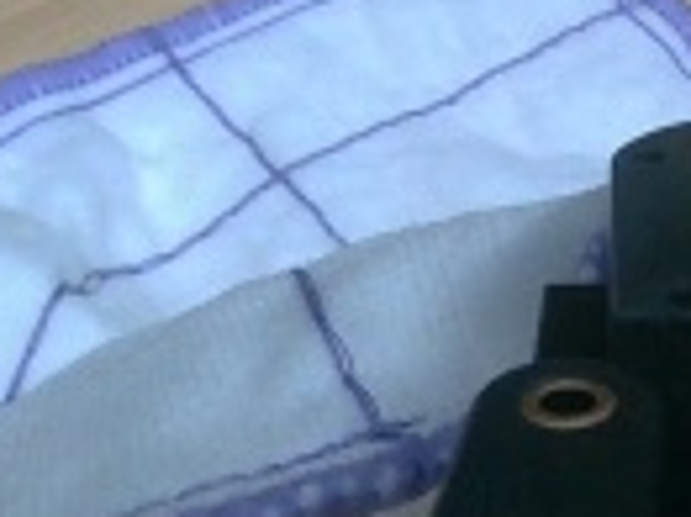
What distance separates the spot at pixel (435,7) from the camera, in inches? Tell me briefly.
=> Measured from the camera, the spot at pixel (435,7) is 9.7 in away.
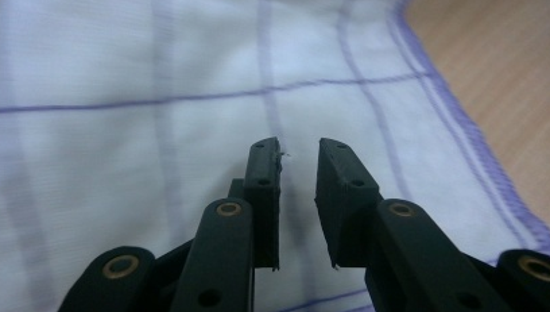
What distance separates the spot at pixel (368,29) from the camera, in inches? Tell me briefly.
=> Measured from the camera, the spot at pixel (368,29) is 6.4 in away.
